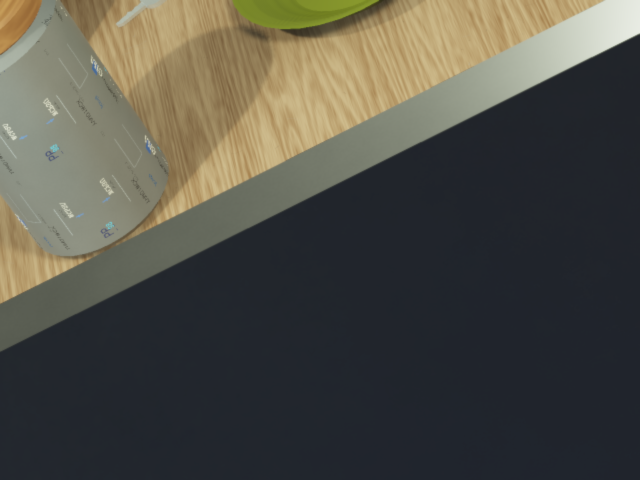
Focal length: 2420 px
depth separation point [195, 359] to point [70, 71] (feet) = 2
point [88, 62] behind point [524, 121] (depth) (feet) = 2
point [101, 40] vs point [79, 50] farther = point [101, 40]
point [167, 476] range from camera (feet) = 2
